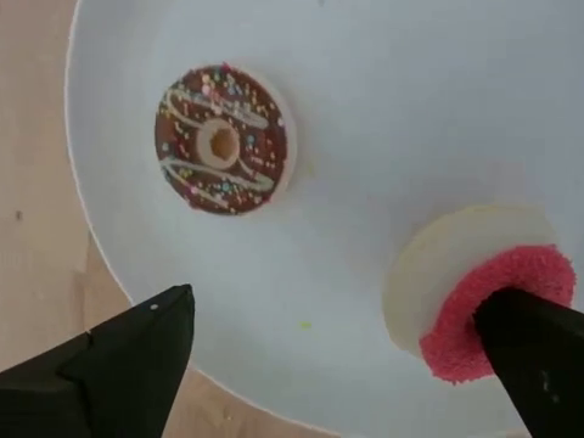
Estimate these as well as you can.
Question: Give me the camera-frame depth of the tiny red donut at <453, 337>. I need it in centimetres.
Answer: Roughly 9.7 centimetres

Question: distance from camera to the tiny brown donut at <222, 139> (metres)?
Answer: Roughly 0.124 metres

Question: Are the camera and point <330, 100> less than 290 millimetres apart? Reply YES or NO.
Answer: YES

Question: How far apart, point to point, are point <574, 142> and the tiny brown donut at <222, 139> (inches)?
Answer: Roughly 4.0 inches

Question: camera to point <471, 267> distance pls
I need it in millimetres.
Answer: Roughly 90 millimetres

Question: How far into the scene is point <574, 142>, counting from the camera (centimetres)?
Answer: Roughly 11.0 centimetres

